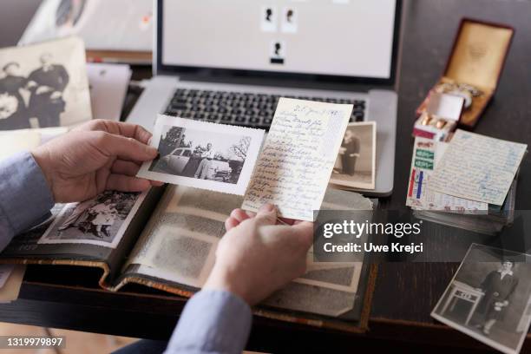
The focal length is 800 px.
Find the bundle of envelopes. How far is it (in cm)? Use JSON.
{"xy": [465, 181], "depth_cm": 90.5}
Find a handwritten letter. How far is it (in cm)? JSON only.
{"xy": [298, 157], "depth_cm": 85.5}
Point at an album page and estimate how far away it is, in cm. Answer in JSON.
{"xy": [201, 234], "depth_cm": 84.3}
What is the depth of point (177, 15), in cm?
109.9
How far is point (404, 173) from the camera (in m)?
0.949
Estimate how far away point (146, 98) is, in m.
1.085
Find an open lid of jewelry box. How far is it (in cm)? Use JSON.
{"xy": [479, 54], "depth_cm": 108.9}
